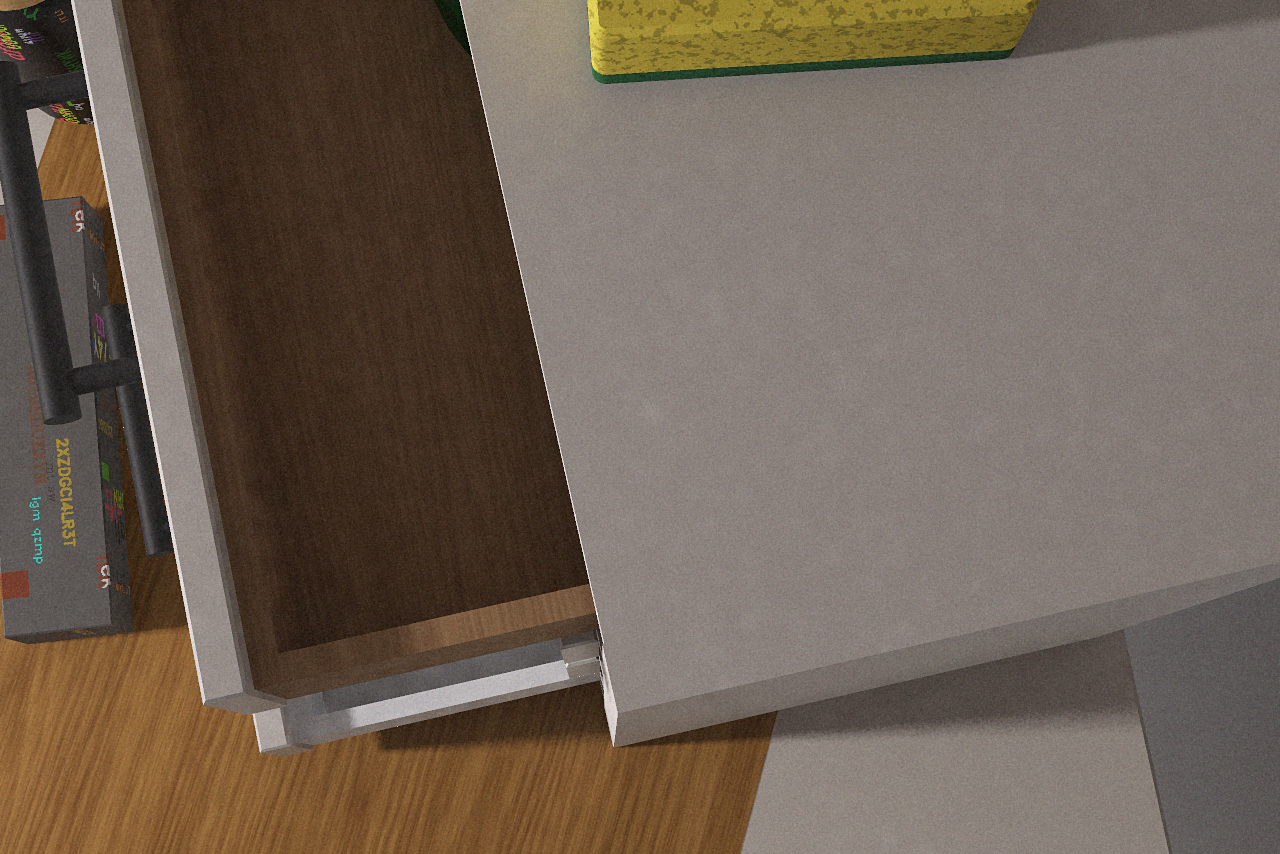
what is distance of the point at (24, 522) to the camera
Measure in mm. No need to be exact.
855
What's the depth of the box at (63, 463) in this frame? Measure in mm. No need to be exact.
859
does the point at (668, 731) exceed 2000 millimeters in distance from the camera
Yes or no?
No.
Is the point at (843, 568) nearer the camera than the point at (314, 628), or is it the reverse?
point at (843, 568)
